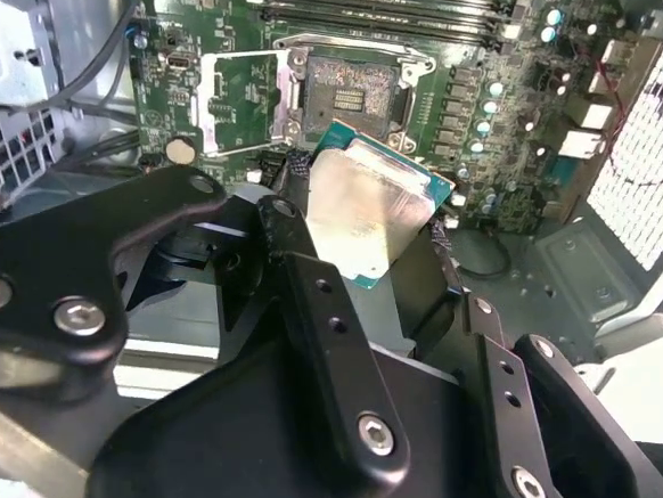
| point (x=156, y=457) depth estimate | 5.4 cm |
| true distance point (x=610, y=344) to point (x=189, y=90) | 28.9 cm |
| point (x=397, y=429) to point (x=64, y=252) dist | 5.6 cm |
